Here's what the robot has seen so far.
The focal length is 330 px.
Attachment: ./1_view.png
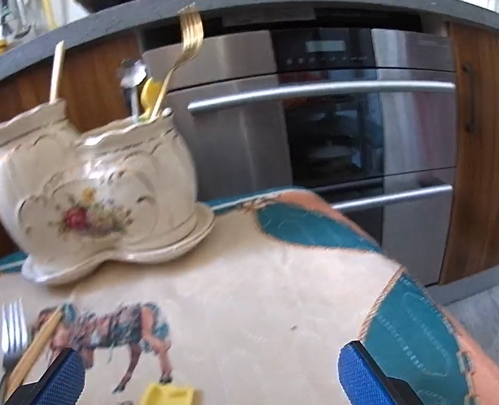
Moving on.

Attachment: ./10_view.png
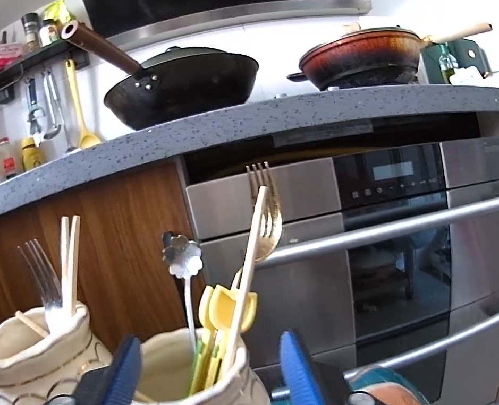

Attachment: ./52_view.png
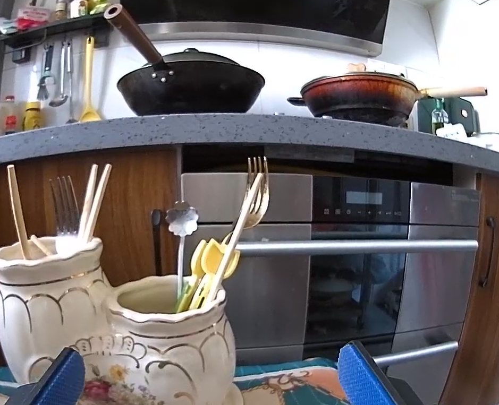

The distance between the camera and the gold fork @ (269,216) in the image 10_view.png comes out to 19.7cm.
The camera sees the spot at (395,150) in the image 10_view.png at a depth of 44.9cm.
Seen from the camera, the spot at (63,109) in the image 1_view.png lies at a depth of 22.8cm.
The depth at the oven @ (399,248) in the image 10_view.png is 45.9cm.
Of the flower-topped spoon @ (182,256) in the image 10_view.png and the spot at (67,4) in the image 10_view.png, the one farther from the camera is the spot at (67,4) in the image 10_view.png.
